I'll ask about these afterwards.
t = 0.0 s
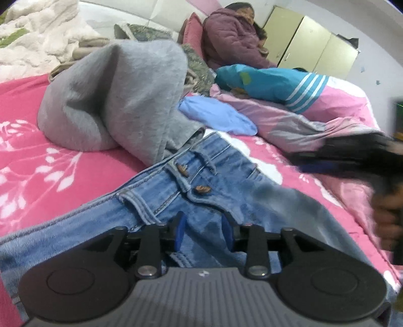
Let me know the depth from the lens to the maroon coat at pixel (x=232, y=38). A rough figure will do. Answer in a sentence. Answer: In camera coordinates, the maroon coat at pixel (x=232, y=38) has a depth of 0.72 meters.
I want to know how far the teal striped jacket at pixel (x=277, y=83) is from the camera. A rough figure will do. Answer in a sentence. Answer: From the look of it, the teal striped jacket at pixel (x=277, y=83) is 0.51 meters from the camera.
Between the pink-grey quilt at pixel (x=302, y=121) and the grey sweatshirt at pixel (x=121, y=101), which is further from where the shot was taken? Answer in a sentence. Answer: As for the grey sweatshirt at pixel (x=121, y=101) and the pink-grey quilt at pixel (x=302, y=121), the farther away is the pink-grey quilt.
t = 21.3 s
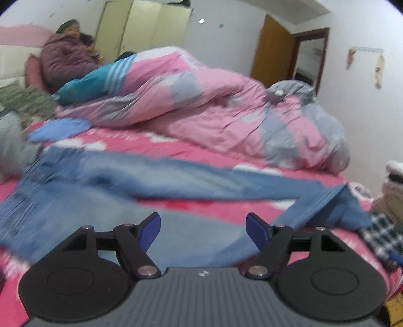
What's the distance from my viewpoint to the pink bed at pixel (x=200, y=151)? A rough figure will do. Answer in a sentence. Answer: Seen from the camera, the pink bed at pixel (x=200, y=151) lies at a depth of 0.65 meters.
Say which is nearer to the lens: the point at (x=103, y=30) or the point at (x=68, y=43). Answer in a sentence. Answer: Of the point at (x=103, y=30) and the point at (x=68, y=43), the camera is closer to the point at (x=68, y=43).
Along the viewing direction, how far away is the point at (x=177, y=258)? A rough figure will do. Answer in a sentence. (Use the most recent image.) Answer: Looking through the camera, the point at (x=177, y=258) is about 0.23 meters away.
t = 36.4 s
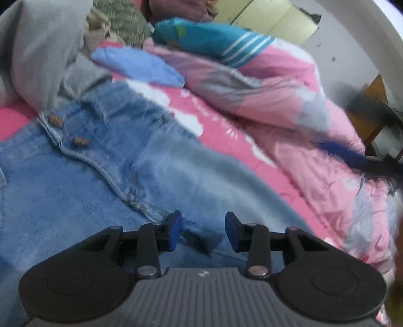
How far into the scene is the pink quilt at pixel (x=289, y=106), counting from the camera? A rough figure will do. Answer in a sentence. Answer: Along the camera's viewing axis, the pink quilt at pixel (x=289, y=106) is 0.46 meters out.
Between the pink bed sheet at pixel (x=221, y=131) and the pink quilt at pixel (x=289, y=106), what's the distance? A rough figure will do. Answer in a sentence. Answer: The direct distance between the pink bed sheet at pixel (x=221, y=131) and the pink quilt at pixel (x=289, y=106) works out to 0.22 meters.
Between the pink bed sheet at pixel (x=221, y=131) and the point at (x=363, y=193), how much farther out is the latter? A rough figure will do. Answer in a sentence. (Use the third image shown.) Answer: From the camera, the point at (x=363, y=193) is more distant than the pink bed sheet at pixel (x=221, y=131) by 0.12 meters.
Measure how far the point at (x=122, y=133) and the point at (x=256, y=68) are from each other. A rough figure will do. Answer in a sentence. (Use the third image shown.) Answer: The Euclidean distance from the point at (x=122, y=133) to the point at (x=256, y=68) measures 0.48 meters.
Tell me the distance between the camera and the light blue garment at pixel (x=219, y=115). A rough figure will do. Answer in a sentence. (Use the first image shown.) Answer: The scene depth at the light blue garment at pixel (x=219, y=115) is 0.42 meters.
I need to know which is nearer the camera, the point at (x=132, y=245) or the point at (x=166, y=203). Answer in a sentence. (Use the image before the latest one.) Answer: Looking at the point at (x=132, y=245) and the point at (x=166, y=203), what sits nearer the lens is the point at (x=132, y=245).
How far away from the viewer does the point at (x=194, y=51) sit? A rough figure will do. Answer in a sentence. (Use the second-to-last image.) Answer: The distance from the camera to the point at (x=194, y=51) is 2.16 meters.
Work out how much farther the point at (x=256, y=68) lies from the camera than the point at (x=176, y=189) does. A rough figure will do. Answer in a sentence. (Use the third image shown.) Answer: Behind the point at (x=176, y=189), at a greater camera distance, sits the point at (x=256, y=68), by 0.31 meters.
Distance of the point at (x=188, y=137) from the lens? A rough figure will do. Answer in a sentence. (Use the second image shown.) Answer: Along the camera's viewing axis, the point at (x=188, y=137) is 0.70 meters out.
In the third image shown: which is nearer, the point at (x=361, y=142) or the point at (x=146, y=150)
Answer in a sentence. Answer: Between the point at (x=361, y=142) and the point at (x=146, y=150), the lens is nearest to the point at (x=146, y=150).
